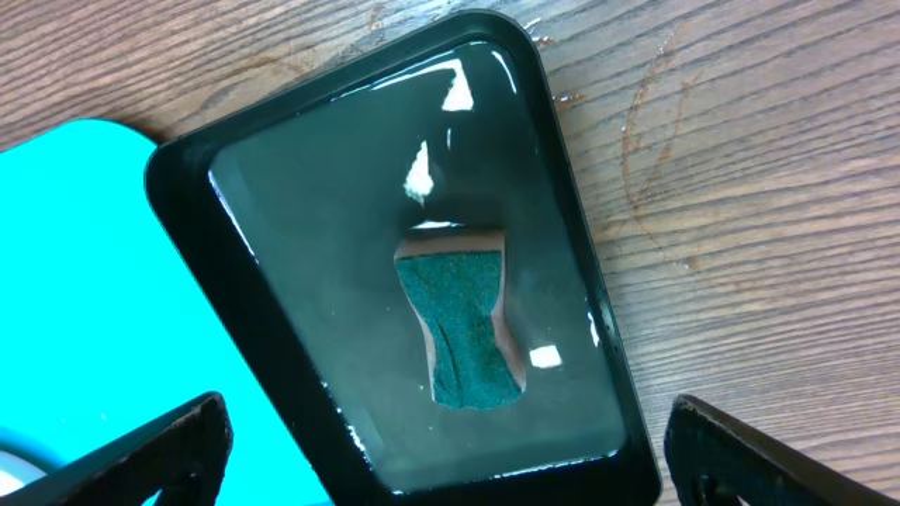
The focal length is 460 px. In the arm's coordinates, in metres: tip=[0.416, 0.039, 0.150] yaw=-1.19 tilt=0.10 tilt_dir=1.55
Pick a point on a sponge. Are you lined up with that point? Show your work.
Sponge: at (457, 331)
Where the gripper would land: (475, 208)
Gap right in the picture ≈ -0.006 m
Gap up in the picture ≈ -0.058 m
Picture right, in the arm's axes = (cos(yaw), sin(yaw)) = (cos(-1.19), sin(-1.19)) = (0.372, -0.928)
Picture up, in the arm's axes = (-sin(yaw), cos(yaw)) = (0.928, 0.372)
Move = gap right × picture right + gap up × picture up = -0.006 × (0.372, -0.928) + (-0.058) × (0.928, 0.372) = (-0.056, -0.016) m
Goal = tip + move = (0.416, 0.039) + (-0.056, -0.016) = (0.360, 0.023) m
Distance to move = √((-0.056)² + (-0.016)²) = 0.058 m
Lined up (within 0.02 m)? 0.058 ≥ 0.02, so no
